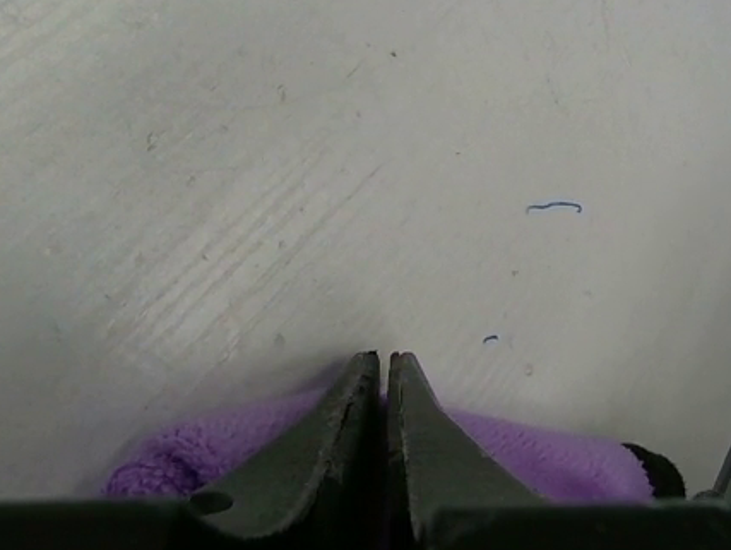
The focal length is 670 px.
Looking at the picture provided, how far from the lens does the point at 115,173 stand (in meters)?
0.124

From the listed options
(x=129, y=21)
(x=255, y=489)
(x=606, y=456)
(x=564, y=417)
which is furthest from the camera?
(x=564, y=417)

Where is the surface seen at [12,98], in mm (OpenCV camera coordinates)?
(-59, -30, 115)

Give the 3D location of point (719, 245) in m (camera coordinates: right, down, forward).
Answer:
(0.135, -0.011, 0.242)

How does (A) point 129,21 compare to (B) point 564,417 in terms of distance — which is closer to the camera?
(A) point 129,21

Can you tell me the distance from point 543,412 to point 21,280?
0.135 meters

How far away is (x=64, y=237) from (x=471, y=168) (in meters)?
0.097

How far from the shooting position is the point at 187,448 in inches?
4.97

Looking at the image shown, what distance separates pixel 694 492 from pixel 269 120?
0.661 feet

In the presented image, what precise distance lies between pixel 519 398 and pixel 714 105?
0.144 meters

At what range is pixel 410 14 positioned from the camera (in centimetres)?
16.0

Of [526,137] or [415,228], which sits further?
[526,137]

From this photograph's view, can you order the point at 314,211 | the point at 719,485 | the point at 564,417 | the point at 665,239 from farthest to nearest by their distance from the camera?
the point at 719,485 → the point at 665,239 → the point at 564,417 → the point at 314,211

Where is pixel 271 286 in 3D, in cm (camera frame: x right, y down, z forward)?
(-1.9, 0.2, 14.1)

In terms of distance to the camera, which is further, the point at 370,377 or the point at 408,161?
the point at 408,161

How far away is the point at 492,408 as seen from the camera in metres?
0.176

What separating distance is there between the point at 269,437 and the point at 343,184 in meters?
0.056

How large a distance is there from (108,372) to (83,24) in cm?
6.2

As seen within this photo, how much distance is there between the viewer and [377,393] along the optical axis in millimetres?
118

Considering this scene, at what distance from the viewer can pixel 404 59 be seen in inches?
6.27

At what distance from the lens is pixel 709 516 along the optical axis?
33mm

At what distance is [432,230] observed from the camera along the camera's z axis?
0.539ft

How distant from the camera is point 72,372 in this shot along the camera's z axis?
0.121m
